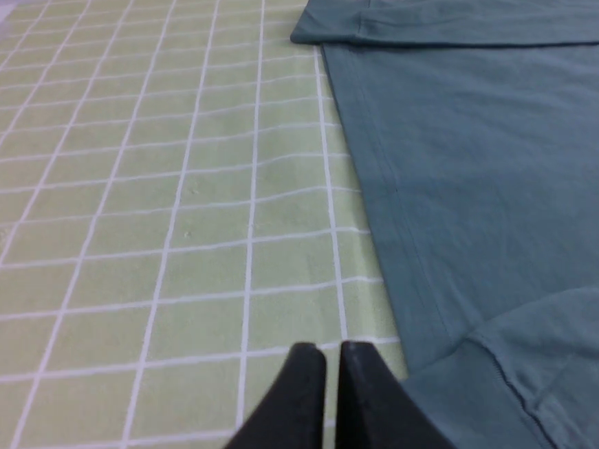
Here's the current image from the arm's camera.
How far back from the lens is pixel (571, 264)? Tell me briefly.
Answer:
Looking through the camera, pixel (571, 264) is about 12.1 inches away.
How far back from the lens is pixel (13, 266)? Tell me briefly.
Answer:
Looking through the camera, pixel (13, 266) is about 13.8 inches away.
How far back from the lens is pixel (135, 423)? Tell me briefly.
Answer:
Looking through the camera, pixel (135, 423) is about 10.4 inches away.
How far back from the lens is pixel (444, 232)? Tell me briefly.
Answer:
Looking through the camera, pixel (444, 232) is about 13.2 inches away.
